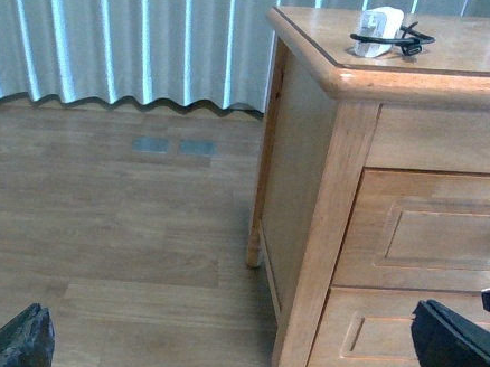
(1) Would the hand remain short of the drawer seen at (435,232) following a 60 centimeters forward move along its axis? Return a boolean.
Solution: false
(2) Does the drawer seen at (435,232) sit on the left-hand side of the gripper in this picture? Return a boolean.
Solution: false
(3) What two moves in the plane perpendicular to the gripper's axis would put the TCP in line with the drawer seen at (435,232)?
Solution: right by 25.5 centimeters, down by 16.7 centimeters
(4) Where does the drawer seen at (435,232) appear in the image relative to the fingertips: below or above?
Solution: above
